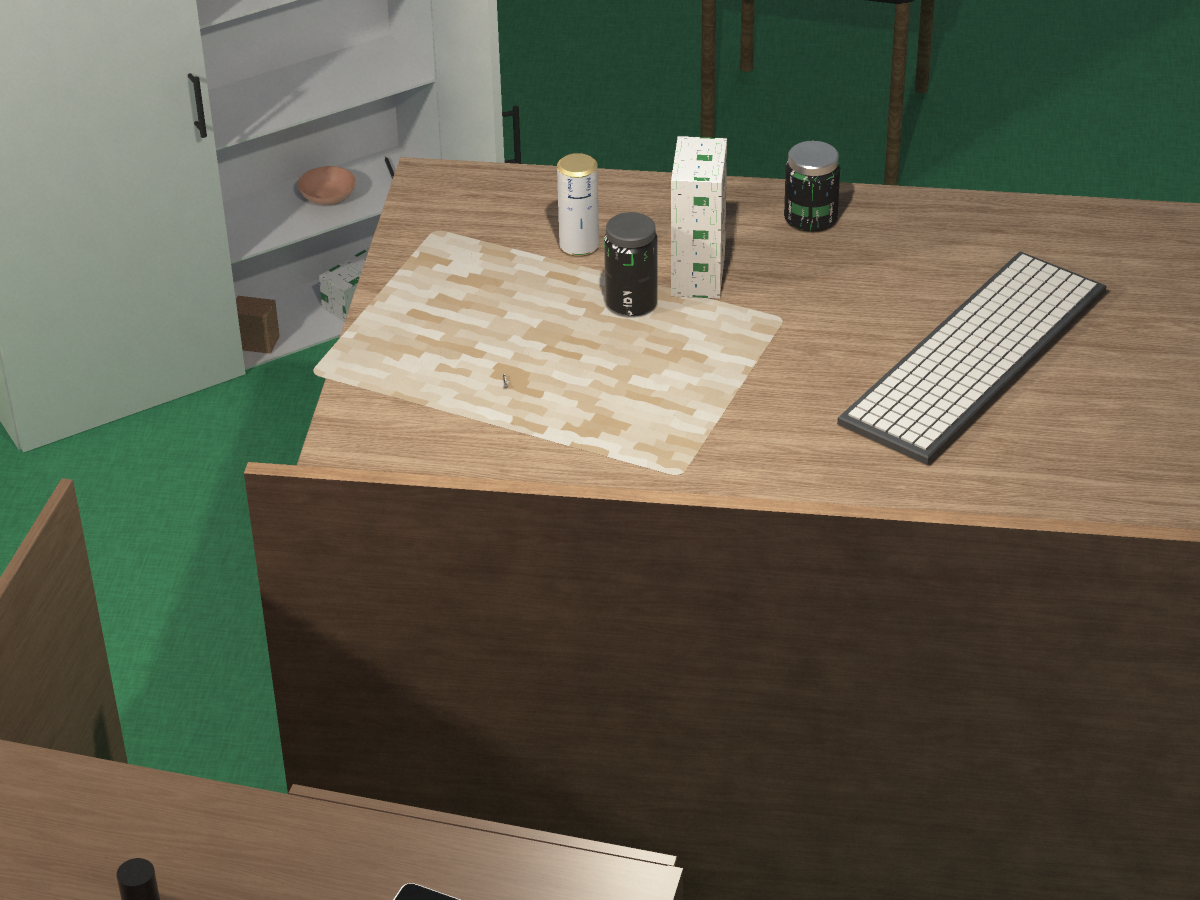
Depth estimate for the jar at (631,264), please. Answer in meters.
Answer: roughly 3.30 meters
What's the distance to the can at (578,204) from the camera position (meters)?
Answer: roughly 3.40 meters
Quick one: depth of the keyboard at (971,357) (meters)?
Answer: roughly 3.25 meters
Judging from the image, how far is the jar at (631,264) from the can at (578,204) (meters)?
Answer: roughly 0.15 meters
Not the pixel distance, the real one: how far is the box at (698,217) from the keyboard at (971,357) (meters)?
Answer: roughly 0.39 meters
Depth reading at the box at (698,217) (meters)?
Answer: roughly 3.30 meters
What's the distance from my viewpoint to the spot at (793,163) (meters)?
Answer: roughly 3.44 meters
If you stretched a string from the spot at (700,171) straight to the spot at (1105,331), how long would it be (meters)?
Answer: roughly 0.56 meters
